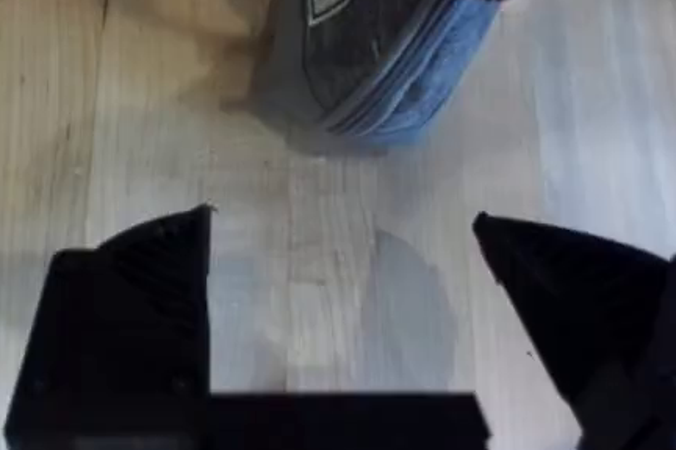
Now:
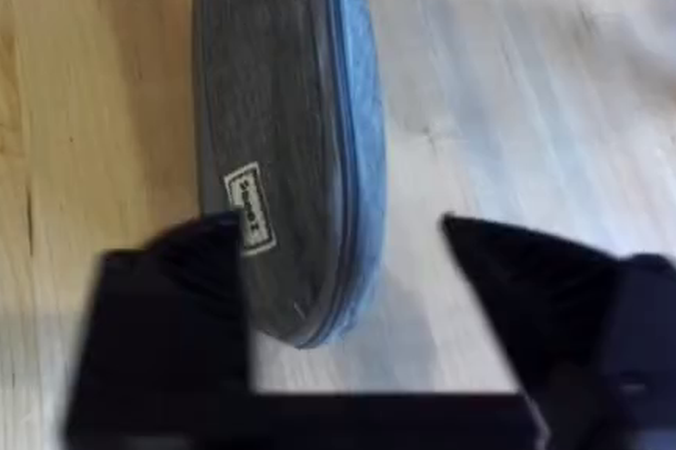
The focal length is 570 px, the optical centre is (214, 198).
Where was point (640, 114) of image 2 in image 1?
out of view
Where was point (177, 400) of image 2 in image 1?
on the gripper
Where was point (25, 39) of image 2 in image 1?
out of view
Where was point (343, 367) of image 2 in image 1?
[373, 195]
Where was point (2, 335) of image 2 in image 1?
[64, 89]
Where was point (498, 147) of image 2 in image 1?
[563, 37]
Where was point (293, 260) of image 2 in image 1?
[370, 25]
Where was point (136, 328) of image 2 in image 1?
on the gripper
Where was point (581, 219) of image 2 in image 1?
[627, 120]
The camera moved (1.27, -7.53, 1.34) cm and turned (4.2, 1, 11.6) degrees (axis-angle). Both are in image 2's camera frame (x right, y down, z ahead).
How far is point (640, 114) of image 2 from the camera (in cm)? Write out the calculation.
Match in image 1: out of view, so can't triangulate
Depth by eye ≈ 33.4 cm
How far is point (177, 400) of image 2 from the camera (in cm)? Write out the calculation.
Match in image 1: it moves with the camera, so can't triangulate
Depth by eye ≈ 10.3 cm
